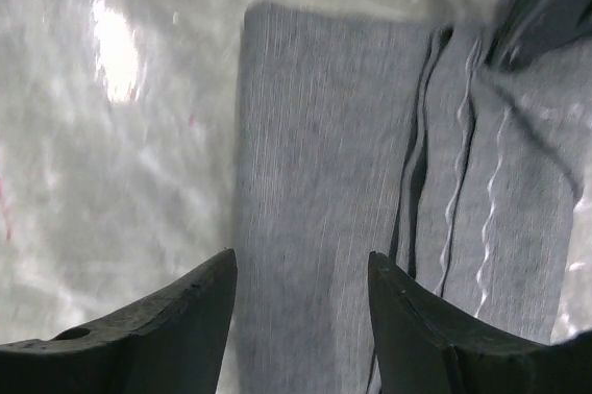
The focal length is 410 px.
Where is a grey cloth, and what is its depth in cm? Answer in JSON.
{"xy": [384, 143], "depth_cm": 19.2}
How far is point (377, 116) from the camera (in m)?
0.19
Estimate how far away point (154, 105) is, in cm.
17.1
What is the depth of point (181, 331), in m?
0.09
